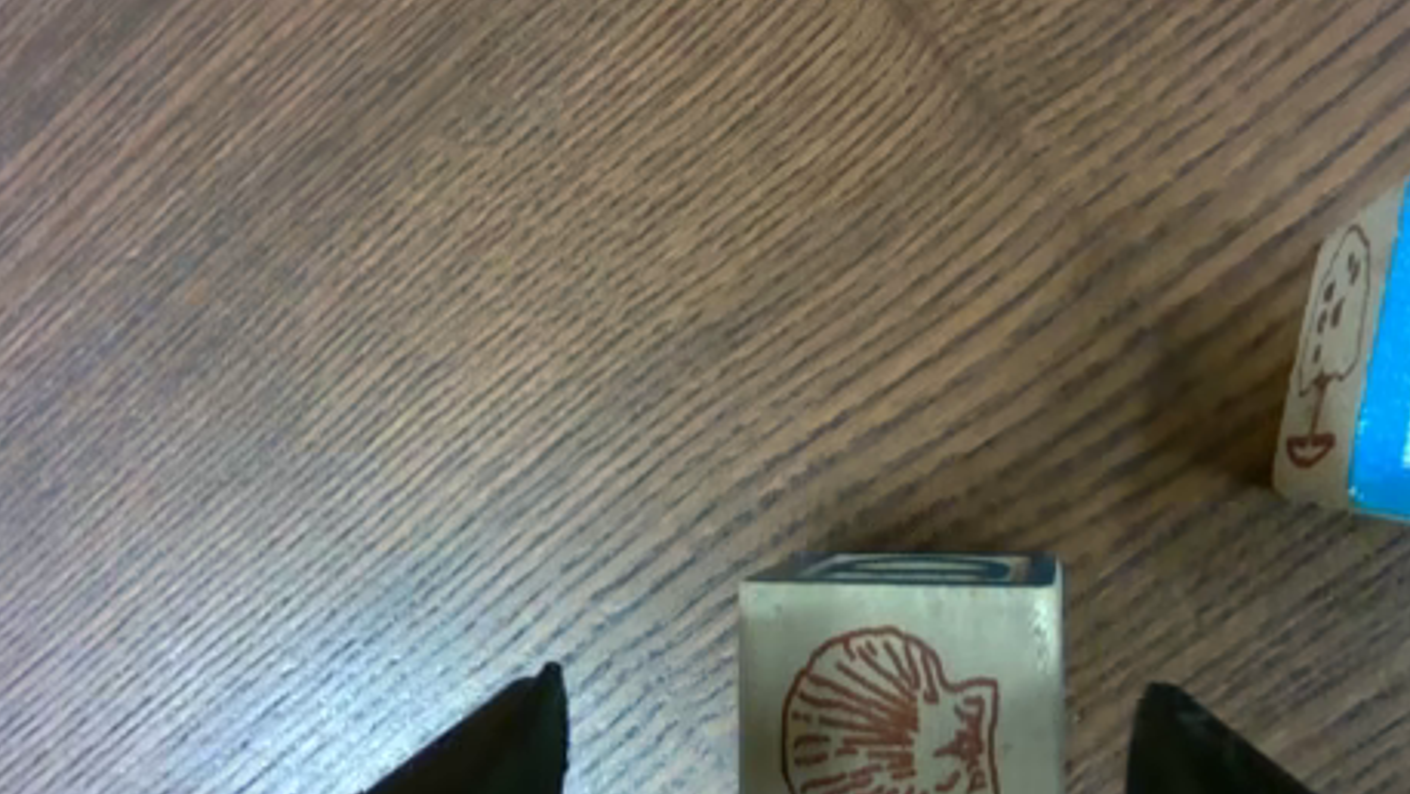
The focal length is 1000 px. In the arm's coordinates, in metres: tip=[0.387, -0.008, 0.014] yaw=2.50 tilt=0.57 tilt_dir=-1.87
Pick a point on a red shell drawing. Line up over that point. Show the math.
Red shell drawing: at (894, 740)
Where the gripper would land: (844, 730)
Error right in the picture: about 0.006 m
Error up in the picture: about 0.001 m
Picture right, in the arm's axes = (cos(yaw), sin(yaw)) = (cos(2.50), sin(2.50)) = (-0.801, 0.598)
Picture up, in the arm's axes = (-sin(yaw), cos(yaw)) = (-0.598, -0.801)
Move = error right * picture right + error up * picture up = 0.006 * (-0.801, 0.598) + 0.001 * (-0.598, -0.801) = (-0.005, 0.003) m
Target = tip + move = (0.387, -0.008) + (-0.005, 0.003) = (0.382, -0.005) m
Length of the move = sqrt((-0.005)^2 + 0.003^2) = 0.006 m
Already lined up (within 0.02 m)? 0.006 < 0.02, so yes
